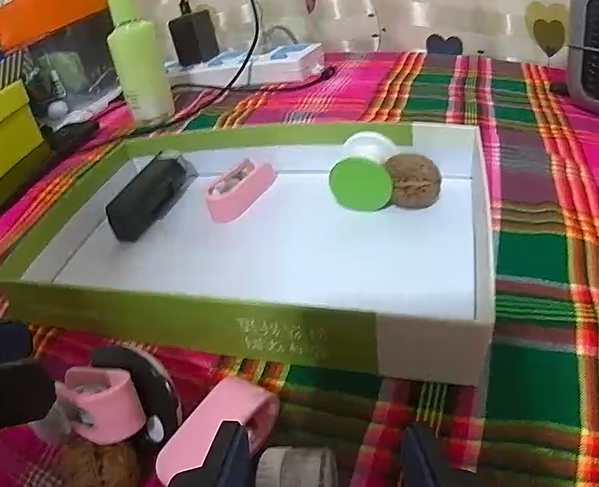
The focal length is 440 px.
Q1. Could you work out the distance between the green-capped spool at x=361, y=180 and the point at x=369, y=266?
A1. 4.9 cm

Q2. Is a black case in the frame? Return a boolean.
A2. true

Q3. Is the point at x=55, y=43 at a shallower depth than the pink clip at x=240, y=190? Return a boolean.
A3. false

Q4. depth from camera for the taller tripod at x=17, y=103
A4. This photo doesn't show any taller tripod.

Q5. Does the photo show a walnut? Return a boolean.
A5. true

